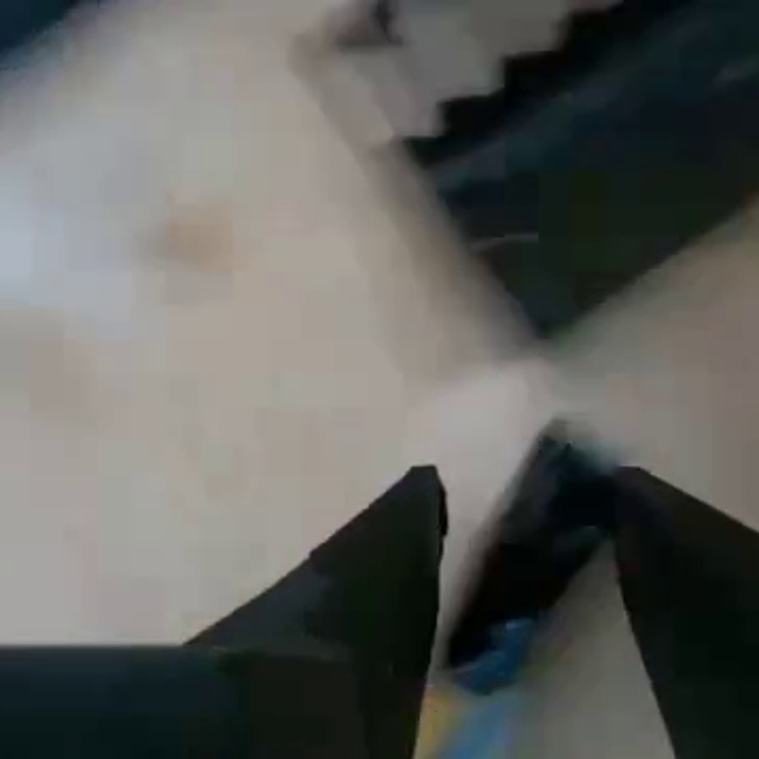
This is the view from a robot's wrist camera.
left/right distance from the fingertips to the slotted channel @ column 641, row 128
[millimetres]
Right: 19 mm

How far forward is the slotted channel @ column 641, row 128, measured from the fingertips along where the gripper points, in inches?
Around 1.1 in

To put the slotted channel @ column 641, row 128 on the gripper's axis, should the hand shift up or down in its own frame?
Up

